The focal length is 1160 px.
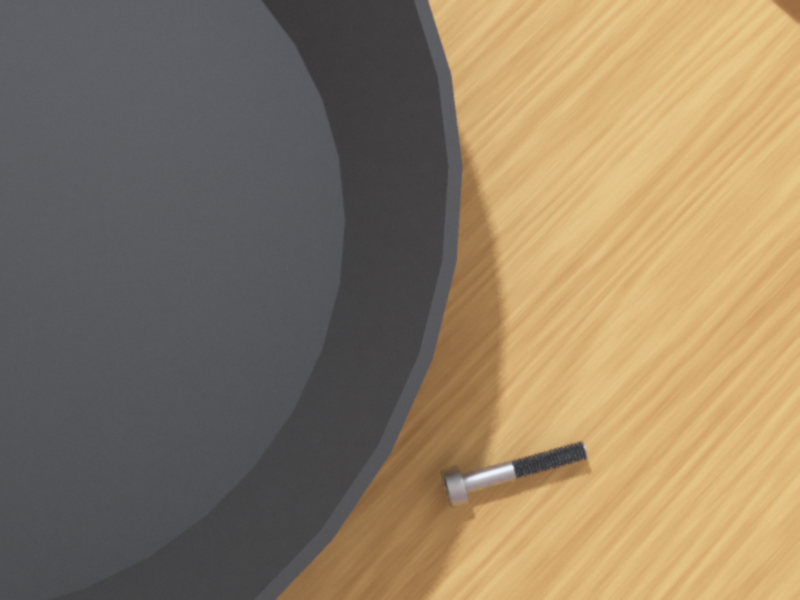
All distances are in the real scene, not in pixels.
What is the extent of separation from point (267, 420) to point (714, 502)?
0.355 feet

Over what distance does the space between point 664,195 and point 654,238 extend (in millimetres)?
12

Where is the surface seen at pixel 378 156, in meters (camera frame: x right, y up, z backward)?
(-0.005, 0.034, -0.271)

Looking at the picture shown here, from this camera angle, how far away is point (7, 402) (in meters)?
0.276

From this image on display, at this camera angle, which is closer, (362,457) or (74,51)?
(362,457)

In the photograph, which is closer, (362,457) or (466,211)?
(362,457)

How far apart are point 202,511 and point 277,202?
7.7 centimetres

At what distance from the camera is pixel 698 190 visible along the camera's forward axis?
0.290 m

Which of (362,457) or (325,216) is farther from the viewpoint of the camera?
(325,216)

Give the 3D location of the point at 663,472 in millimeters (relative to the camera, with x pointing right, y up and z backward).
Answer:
(63, -41, -277)

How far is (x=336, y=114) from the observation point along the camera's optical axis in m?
0.286

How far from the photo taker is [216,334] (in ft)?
0.917

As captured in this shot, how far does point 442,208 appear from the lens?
244 mm

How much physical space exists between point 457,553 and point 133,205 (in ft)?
0.380

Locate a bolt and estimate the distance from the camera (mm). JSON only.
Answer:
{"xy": [507, 471], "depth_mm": 270}

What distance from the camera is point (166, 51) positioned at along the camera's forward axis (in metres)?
0.294

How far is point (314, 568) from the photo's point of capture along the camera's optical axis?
0.272m

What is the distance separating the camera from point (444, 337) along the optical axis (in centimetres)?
28.3
